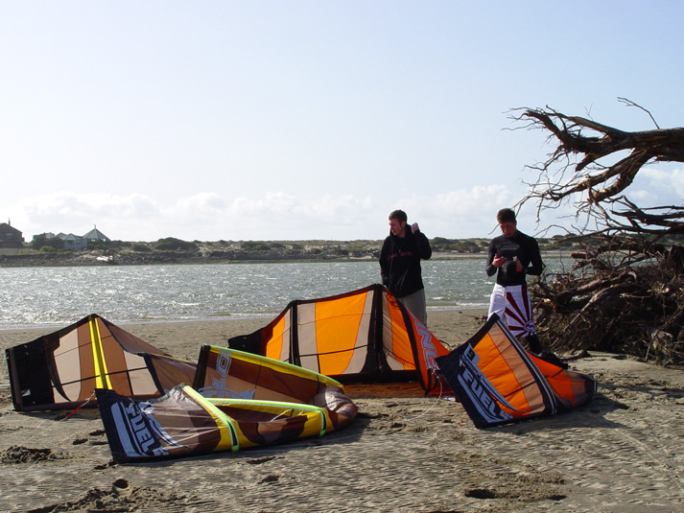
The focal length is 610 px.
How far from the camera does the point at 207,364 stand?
512 cm

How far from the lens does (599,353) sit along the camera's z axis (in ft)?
26.3

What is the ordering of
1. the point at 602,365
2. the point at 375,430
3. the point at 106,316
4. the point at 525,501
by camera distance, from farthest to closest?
the point at 106,316 > the point at 602,365 > the point at 375,430 > the point at 525,501

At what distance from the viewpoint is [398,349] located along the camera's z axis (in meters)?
6.47

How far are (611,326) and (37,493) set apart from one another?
7.13 m

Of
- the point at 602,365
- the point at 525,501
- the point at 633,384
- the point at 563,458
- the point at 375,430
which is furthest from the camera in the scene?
the point at 602,365

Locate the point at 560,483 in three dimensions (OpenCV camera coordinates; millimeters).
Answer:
(1203, 1251, 3385)

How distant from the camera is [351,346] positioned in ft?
21.6

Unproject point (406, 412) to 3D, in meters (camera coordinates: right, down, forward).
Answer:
(0.54, 1.31, 5.12)

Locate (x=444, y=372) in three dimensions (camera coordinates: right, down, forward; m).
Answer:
(0.81, 0.92, 4.87)

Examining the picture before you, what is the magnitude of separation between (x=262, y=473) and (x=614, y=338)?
6.07 metres

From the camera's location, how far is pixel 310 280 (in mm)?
51107

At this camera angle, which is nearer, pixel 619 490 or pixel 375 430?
pixel 619 490

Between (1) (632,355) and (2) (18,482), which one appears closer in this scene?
(2) (18,482)

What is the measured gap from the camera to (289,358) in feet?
21.6

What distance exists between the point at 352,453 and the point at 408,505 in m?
0.96

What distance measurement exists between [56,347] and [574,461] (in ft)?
15.8

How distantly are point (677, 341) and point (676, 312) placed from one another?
1.43 feet

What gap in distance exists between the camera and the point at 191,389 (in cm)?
469

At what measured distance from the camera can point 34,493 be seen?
11.3 feet

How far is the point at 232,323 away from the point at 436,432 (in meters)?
12.7

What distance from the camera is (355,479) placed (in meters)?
3.54
